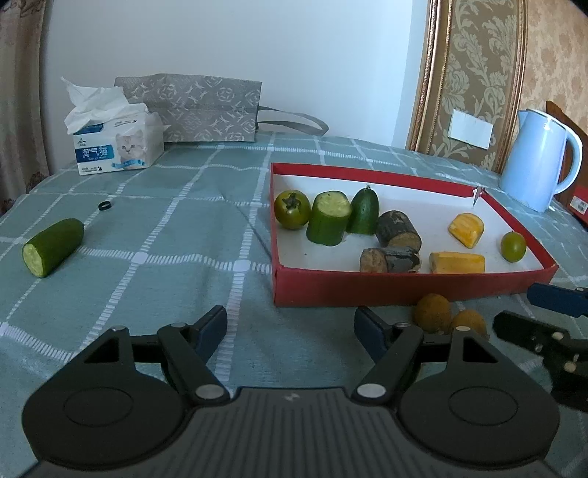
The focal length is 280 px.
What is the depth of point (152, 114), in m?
0.35
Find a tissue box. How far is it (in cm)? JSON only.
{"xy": [131, 141], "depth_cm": 32.8}
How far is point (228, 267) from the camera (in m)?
0.21
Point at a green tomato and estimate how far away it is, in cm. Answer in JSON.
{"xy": [290, 206], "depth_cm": 23.6}
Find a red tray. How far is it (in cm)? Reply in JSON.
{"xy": [297, 288], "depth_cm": 17.0}
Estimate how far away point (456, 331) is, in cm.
8.6
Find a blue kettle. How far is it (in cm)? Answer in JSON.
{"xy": [519, 183], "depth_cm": 47.0}
